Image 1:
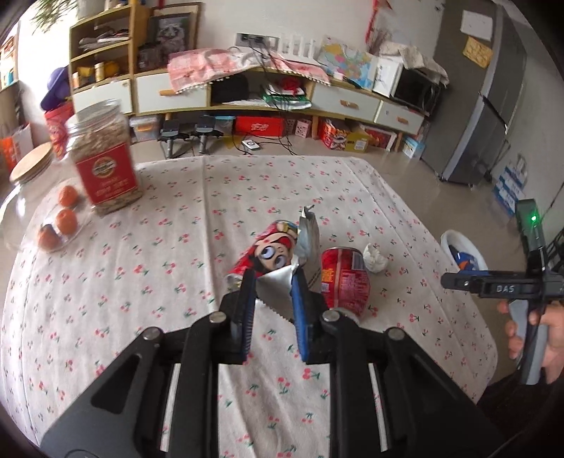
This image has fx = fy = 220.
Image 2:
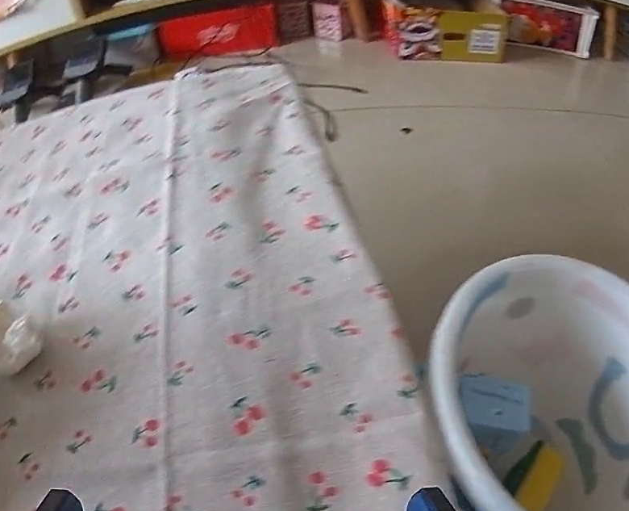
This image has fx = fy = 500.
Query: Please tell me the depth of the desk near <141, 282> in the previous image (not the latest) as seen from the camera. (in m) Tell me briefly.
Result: Depth: 0.203 m.
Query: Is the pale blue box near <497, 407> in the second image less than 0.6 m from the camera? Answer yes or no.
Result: yes
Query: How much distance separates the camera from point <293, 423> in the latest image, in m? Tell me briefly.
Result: Somewhere near 0.209 m.
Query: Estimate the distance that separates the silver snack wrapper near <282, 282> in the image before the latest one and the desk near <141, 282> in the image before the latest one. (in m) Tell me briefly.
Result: About 0.176 m apart.
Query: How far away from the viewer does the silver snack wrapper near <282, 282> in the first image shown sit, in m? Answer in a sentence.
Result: The silver snack wrapper near <282, 282> in the first image shown sits about 0.122 m away.
